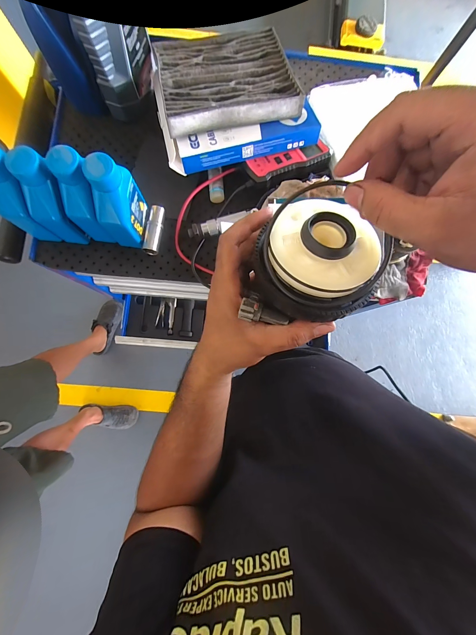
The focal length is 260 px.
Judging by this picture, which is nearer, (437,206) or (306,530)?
(437,206)

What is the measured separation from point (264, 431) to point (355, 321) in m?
1.284

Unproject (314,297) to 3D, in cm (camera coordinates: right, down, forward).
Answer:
(5.4, -1.4, 18.3)

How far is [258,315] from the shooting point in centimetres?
21.2

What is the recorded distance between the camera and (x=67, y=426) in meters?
1.086

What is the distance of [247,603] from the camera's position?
157 mm

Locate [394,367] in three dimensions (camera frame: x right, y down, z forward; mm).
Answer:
(861, 274, 1426)

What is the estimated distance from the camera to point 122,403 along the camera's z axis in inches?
54.46

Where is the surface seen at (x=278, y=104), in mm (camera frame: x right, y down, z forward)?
(61, -324, 393)

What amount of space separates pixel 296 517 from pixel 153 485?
18.4 cm

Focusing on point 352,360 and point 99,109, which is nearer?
point 99,109

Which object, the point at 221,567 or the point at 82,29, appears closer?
the point at 221,567

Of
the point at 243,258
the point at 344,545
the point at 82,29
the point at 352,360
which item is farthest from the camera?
the point at 352,360

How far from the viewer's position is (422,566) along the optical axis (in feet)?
0.489

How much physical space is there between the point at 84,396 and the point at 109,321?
0.406 meters

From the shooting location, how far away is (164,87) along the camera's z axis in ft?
1.341

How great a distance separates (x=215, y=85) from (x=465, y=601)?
1.988 ft

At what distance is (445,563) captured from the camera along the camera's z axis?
0.484 feet

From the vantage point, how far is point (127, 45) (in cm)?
39.8

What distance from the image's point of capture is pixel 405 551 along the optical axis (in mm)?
157

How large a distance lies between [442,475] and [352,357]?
1.337 metres

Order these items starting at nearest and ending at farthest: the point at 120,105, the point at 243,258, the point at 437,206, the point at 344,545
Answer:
the point at 437,206 → the point at 344,545 → the point at 243,258 → the point at 120,105

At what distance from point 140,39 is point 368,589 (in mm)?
701
